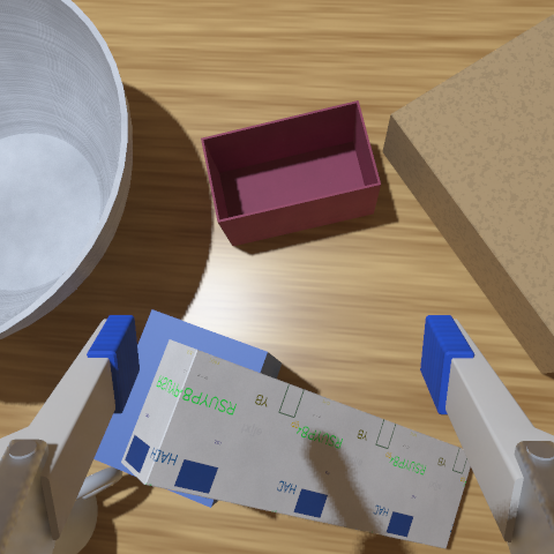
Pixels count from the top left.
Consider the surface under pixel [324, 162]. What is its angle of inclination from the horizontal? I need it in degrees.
0°
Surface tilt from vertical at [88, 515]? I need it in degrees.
2°
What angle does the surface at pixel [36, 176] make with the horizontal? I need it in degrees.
0°
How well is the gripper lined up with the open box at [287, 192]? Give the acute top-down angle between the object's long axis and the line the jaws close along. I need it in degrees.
12°
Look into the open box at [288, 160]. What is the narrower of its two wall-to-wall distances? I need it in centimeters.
6.0 cm
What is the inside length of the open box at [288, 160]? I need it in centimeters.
10.9 cm
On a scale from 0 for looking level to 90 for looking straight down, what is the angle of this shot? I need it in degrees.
78°
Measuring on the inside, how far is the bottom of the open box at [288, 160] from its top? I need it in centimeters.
6.3 cm
